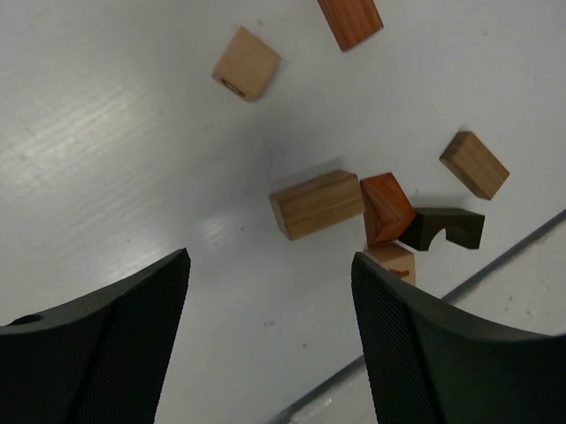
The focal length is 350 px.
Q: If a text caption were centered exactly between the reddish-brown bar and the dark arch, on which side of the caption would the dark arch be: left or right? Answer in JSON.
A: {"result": "right"}
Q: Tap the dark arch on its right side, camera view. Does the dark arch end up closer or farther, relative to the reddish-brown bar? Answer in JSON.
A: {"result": "closer"}
